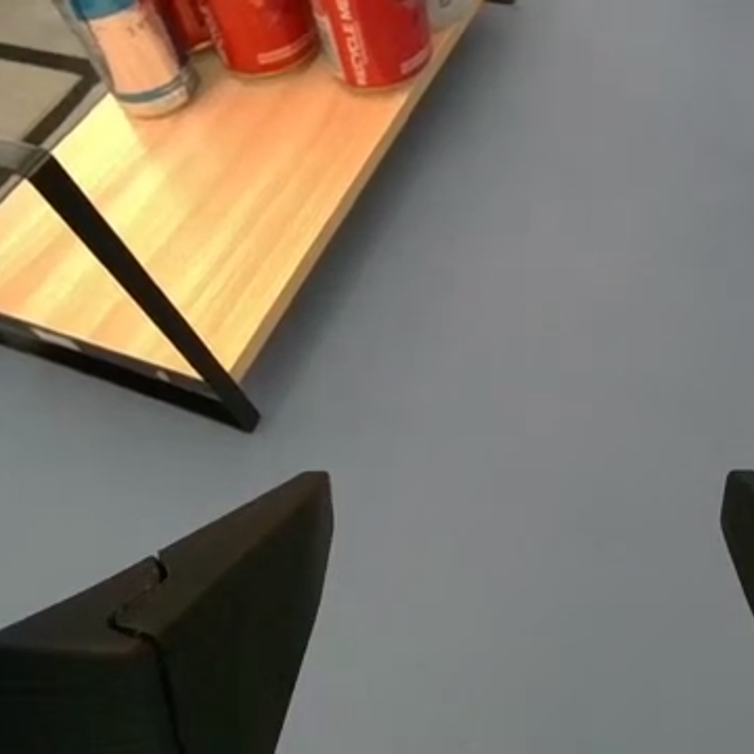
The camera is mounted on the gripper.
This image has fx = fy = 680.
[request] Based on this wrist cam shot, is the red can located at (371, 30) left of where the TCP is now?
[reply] yes
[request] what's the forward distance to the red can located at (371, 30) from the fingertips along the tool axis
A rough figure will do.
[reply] The approach depth from the fingertips to the red can located at (371, 30) is about 32 cm.
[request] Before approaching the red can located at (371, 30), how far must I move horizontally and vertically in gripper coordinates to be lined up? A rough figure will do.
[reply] To center the red can located at (371, 30) on the tool axis, the gripper moves 6 cm to the left and 11 cm up.
